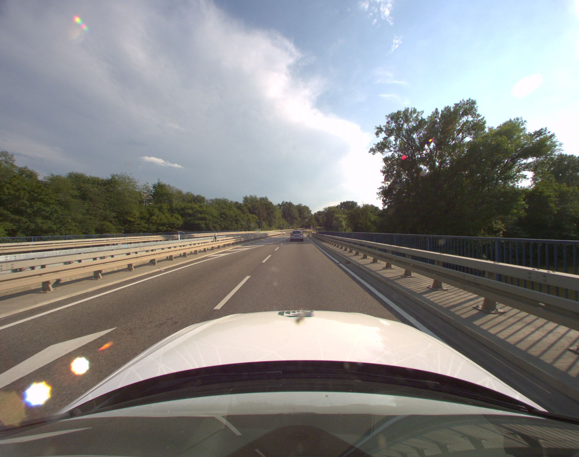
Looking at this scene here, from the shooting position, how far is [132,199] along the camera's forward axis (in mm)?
62849

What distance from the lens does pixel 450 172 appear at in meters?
44.3

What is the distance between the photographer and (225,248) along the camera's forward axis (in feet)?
56.9

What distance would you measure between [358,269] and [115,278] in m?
8.12

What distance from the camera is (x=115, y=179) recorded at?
63224 mm

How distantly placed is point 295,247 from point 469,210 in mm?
42382

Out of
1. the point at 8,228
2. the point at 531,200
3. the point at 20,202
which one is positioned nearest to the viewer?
the point at 8,228

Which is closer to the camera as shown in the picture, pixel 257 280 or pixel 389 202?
pixel 257 280

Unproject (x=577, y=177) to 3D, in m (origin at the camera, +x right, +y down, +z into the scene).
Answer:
(103.85, -18.17, 76.97)

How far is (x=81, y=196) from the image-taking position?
5789 centimetres

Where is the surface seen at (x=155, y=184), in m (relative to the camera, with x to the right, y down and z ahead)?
(-45.53, -14.56, 74.82)

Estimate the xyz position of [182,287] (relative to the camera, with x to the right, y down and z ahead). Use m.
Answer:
(-2.90, 1.57, 5.95)

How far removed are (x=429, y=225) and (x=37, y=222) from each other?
79.6m

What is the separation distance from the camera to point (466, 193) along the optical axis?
4346cm

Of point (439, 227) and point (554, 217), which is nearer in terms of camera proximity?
point (439, 227)

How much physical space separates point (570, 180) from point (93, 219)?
148 metres

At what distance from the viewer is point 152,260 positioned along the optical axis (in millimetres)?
9477

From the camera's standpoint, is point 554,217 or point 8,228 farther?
point 554,217

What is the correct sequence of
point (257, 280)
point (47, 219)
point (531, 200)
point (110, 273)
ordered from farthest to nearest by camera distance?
point (531, 200) > point (47, 219) > point (110, 273) > point (257, 280)

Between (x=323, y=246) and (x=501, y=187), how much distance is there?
203ft

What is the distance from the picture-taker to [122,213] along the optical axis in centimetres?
6377

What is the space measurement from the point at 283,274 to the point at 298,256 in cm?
488

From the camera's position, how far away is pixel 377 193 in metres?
49.2
